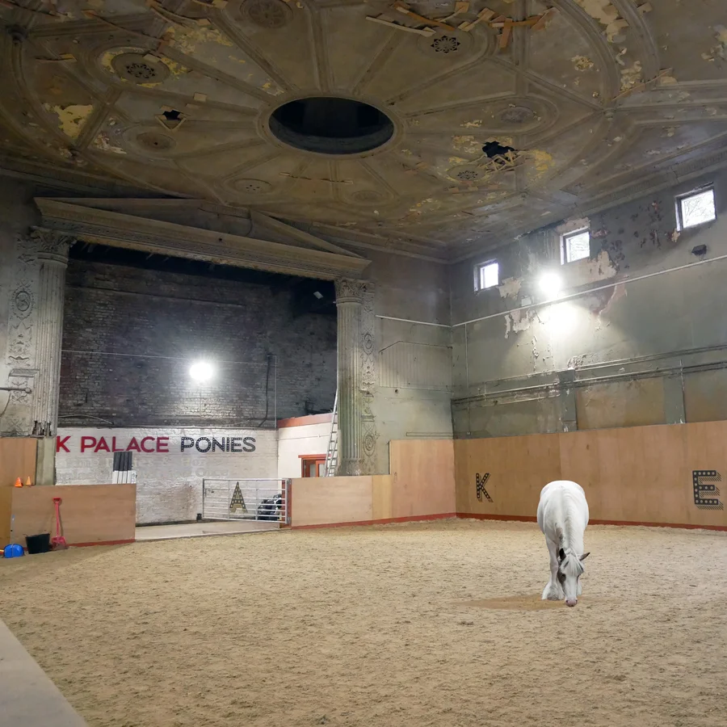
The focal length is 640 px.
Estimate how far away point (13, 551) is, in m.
9.39
